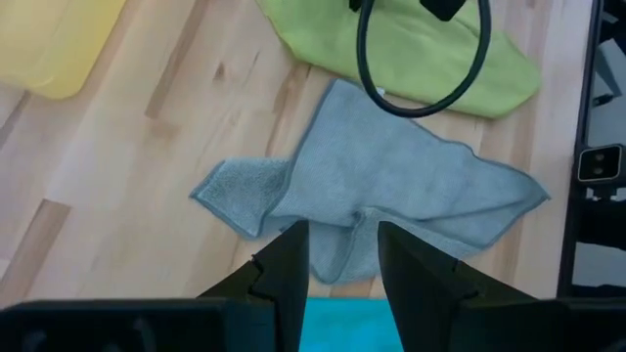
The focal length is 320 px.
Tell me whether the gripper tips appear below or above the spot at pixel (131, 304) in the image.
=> Above
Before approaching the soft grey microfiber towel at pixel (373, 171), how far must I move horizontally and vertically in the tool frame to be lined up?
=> 5.0 centimeters to the right and 5.2 centimeters down
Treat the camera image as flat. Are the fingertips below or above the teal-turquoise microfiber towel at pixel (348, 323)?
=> Above
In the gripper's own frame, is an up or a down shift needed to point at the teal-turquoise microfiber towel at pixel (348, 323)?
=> Down
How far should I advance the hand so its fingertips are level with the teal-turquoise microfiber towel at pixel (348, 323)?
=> Around 14.1 centimeters
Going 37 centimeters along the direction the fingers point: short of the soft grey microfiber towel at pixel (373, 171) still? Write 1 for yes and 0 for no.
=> 0
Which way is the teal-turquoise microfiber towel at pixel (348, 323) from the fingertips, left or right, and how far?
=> 2.1 centimeters to the right
